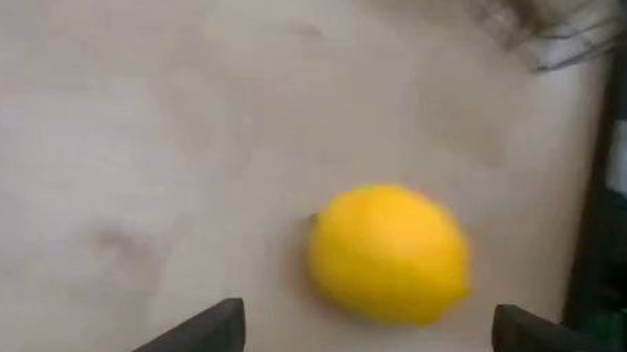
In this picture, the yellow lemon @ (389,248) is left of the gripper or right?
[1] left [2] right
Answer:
[2]
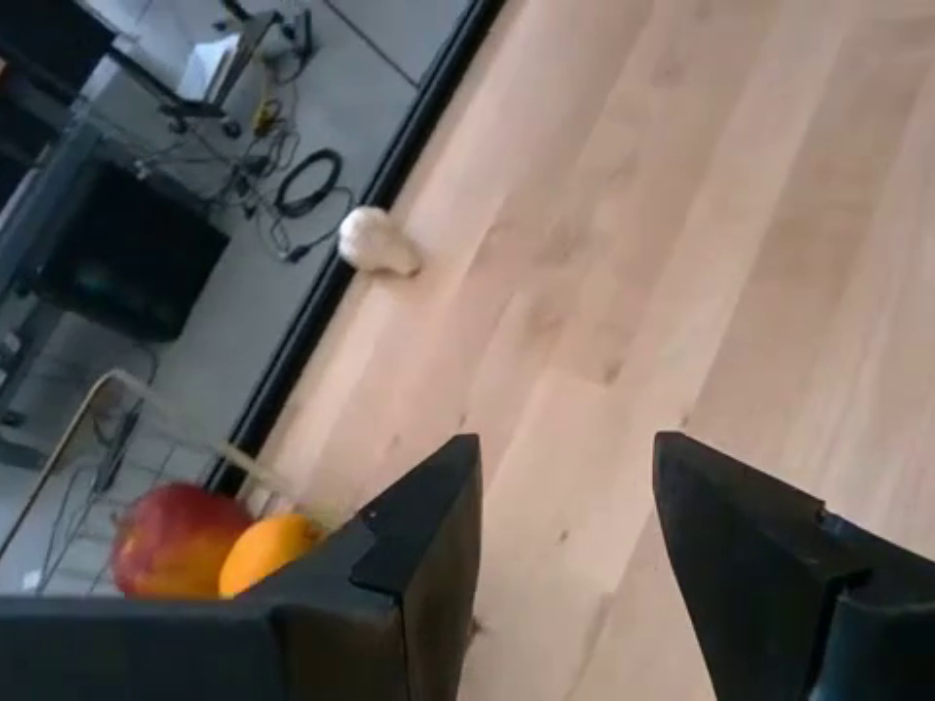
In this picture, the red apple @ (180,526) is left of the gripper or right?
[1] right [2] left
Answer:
[2]
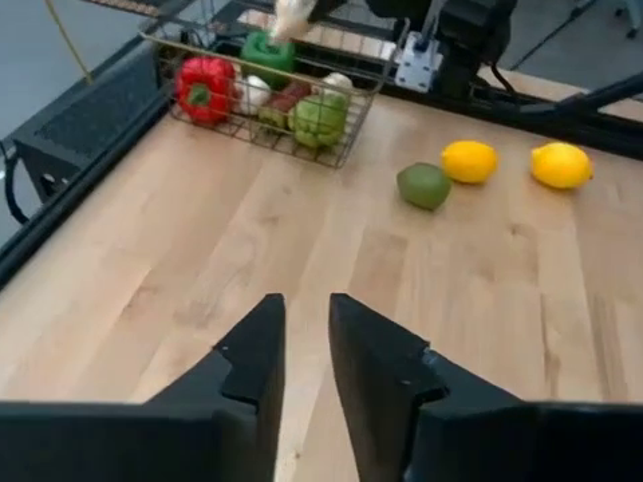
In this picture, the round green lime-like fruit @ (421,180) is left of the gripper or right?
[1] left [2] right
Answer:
[2]
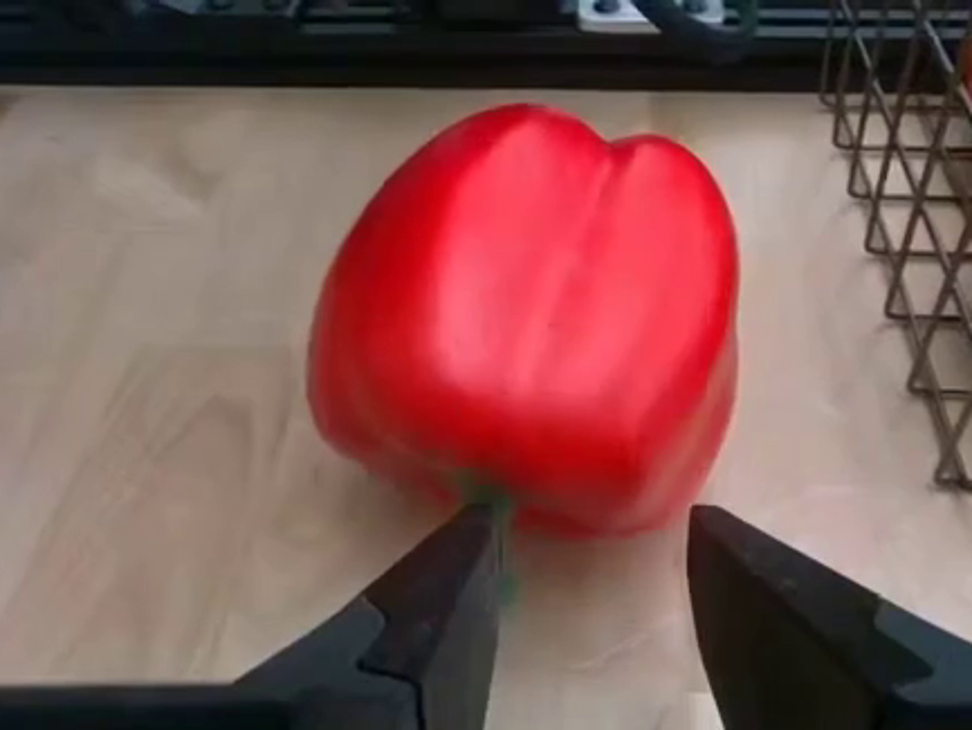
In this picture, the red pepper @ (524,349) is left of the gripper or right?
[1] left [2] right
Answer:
[1]
